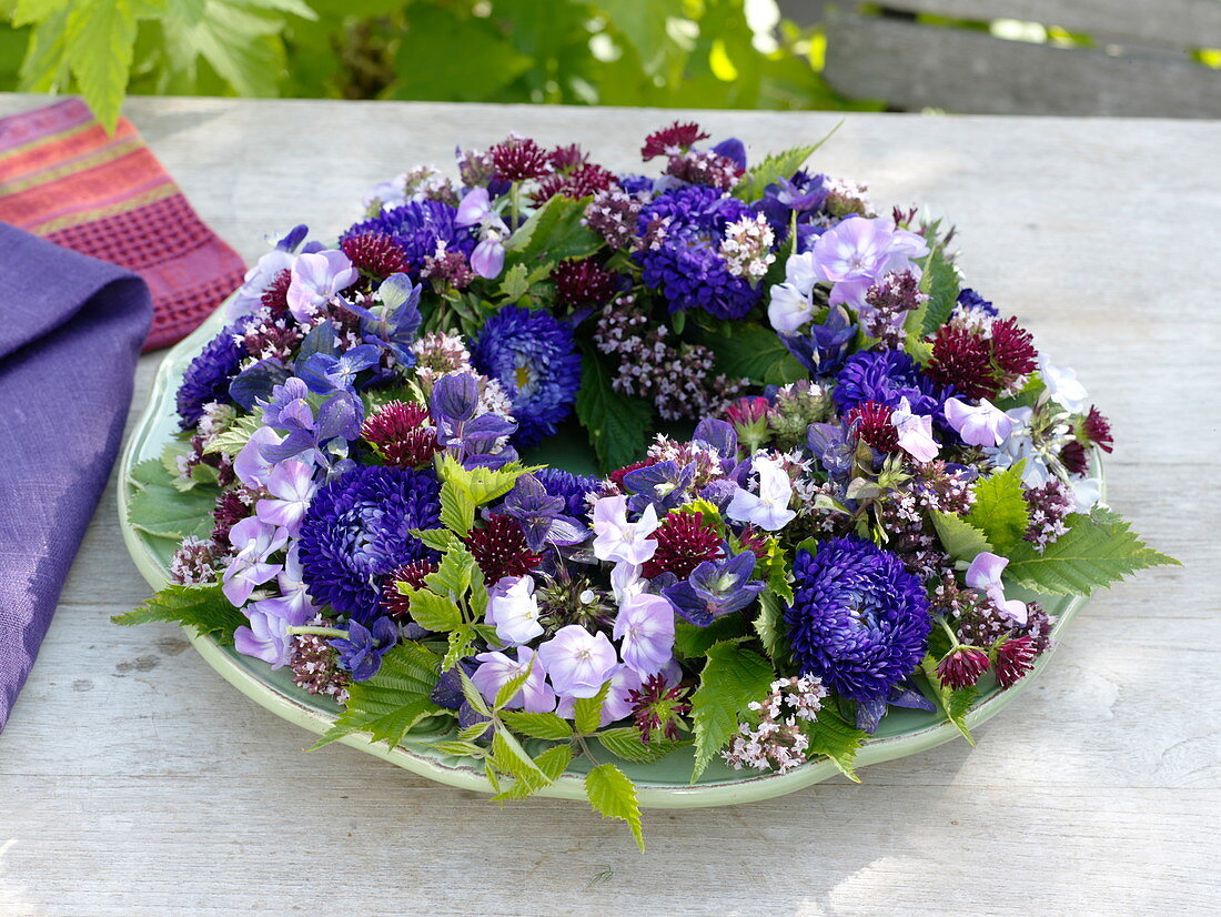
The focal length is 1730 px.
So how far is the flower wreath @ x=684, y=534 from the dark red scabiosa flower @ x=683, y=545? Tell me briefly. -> roughly 0.004 m
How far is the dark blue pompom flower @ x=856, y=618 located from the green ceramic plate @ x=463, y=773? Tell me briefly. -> Just about 0.136 m.
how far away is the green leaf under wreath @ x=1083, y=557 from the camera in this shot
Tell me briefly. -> Estimated at 0.599 m.
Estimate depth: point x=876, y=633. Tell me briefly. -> The depth is 0.554 m.
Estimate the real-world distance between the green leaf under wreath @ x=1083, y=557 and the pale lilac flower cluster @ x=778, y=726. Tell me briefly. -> Estimated: 0.129 m.
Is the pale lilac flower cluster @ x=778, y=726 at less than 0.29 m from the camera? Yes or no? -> No
